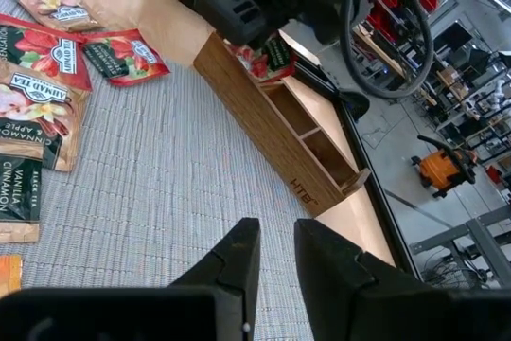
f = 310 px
Question: is the red tea sachet located at column 270, row 62 left or right of the red strawberry sachet located at column 39, row 47 in this picture? Format: JSON
Answer: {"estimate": "right"}

Question: In this image, should the gripper shift left or right to widen the gap between itself and the wooden tray located at column 295, row 145? Format: JSON
Answer: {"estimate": "left"}

Question: In the picture, does the path from the wooden tray located at column 295, row 145 to the red strawberry sachet located at column 39, row 47 go down or up? Format: JSON
Answer: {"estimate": "up"}

Question: Measured from the wooden tray located at column 295, row 145, is the red tea sachet located at column 270, row 62 up or down in the camera frame? Format: JSON
Answer: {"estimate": "up"}

